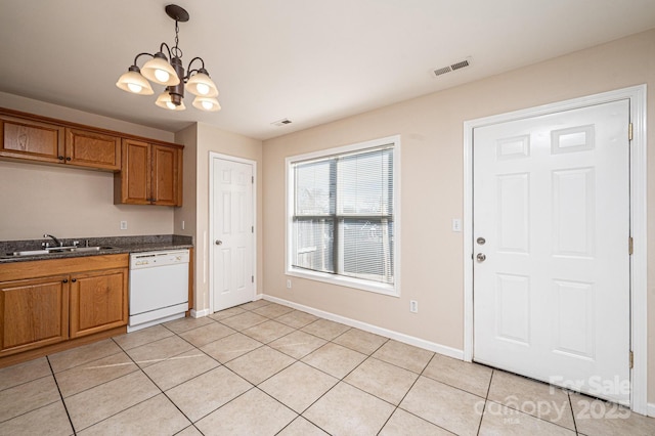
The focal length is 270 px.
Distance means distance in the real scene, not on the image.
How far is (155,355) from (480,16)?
3839mm

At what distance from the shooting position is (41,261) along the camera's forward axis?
8.34 ft

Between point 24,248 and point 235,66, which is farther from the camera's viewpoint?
point 24,248

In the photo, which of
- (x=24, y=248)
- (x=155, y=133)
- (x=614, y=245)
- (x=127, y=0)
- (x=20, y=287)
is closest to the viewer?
(x=127, y=0)

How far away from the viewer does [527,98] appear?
2230 millimetres

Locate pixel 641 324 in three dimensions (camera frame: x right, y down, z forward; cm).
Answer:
(215, 73, 183)

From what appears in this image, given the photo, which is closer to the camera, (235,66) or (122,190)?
(235,66)

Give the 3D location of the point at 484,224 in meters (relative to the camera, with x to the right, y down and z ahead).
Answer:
(1.43, 0.06, 2.44)

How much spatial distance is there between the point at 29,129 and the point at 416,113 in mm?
3973

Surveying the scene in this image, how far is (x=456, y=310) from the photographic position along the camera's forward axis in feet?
8.42

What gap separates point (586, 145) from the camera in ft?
6.57

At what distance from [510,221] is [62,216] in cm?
480

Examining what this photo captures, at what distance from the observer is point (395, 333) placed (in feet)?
9.69

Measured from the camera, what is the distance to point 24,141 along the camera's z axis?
269 centimetres

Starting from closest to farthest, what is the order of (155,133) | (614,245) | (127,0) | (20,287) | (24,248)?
(127,0) → (614,245) → (20,287) → (24,248) → (155,133)

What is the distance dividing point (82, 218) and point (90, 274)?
36.1 inches

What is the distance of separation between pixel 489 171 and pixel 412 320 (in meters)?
1.66

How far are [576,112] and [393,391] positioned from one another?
2566 mm

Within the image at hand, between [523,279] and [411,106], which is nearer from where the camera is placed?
[523,279]

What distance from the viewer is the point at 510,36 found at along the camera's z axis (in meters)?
1.89

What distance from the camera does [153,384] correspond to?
2.15m

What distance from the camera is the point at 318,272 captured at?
12.4 feet

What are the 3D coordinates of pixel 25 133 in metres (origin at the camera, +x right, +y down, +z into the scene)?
(-3.05, -0.85, 2.70)
